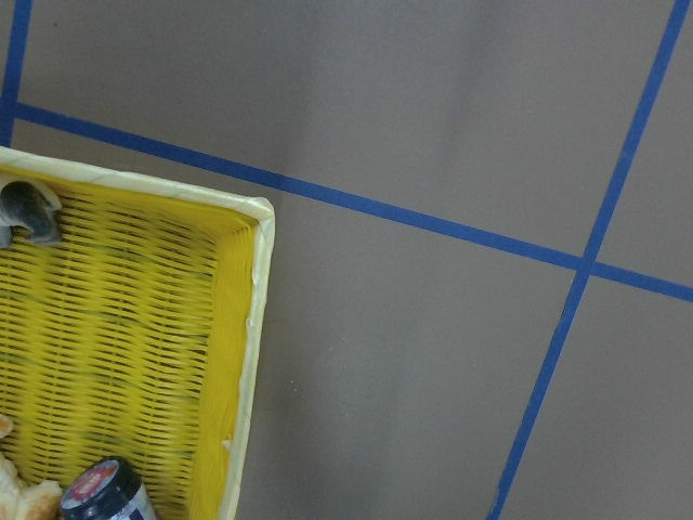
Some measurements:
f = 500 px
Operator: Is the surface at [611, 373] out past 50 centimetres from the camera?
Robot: No
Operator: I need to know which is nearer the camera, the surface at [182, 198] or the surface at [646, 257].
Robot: The surface at [182, 198]
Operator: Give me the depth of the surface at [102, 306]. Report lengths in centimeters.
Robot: Around 33.8 centimetres
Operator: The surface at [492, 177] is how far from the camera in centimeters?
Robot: Around 34.2 centimetres
